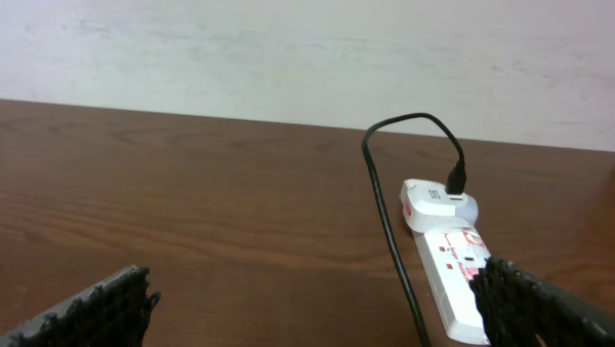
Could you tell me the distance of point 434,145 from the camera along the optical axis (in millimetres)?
575

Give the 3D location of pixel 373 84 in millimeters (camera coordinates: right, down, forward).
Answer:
(116, -156, 586)

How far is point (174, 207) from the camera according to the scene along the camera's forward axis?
38.4 cm

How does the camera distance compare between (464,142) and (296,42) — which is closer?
(296,42)

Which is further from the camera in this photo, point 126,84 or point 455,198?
point 126,84

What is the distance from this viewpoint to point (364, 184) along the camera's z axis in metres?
0.45

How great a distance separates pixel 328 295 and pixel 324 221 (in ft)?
0.33

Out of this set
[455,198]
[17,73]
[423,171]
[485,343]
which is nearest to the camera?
[485,343]

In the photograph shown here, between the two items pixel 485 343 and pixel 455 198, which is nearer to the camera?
pixel 485 343

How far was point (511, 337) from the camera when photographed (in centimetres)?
7.8

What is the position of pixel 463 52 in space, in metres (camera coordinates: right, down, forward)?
(0.260, -0.200, 0.552)

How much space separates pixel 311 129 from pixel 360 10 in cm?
20.9

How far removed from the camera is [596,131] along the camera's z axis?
60.9 centimetres

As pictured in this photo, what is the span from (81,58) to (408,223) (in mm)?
602

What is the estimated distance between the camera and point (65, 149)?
0.48 m

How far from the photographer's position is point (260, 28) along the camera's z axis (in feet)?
1.77

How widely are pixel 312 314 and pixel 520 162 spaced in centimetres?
45.2

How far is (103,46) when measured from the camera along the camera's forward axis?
55.9 centimetres

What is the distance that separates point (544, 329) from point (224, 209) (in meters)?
0.35

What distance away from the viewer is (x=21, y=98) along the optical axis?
617mm

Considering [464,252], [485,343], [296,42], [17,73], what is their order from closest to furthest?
[485,343] → [464,252] → [296,42] → [17,73]

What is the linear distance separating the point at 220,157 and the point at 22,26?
16.53 inches

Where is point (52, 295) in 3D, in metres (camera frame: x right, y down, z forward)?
(-0.214, 0.102, 0.275)
